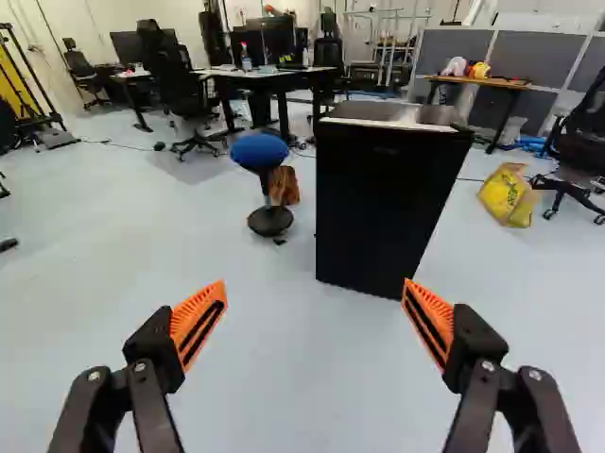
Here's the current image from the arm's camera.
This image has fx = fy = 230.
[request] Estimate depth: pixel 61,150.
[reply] around 2.88 meters
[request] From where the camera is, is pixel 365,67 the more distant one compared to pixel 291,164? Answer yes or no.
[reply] yes
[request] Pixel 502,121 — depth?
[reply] around 2.47 meters
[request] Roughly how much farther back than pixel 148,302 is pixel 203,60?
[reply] around 4.21 meters
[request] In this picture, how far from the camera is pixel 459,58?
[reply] around 2.46 meters
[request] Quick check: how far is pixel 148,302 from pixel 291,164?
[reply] around 1.78 meters
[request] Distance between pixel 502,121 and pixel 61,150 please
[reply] around 5.49 meters
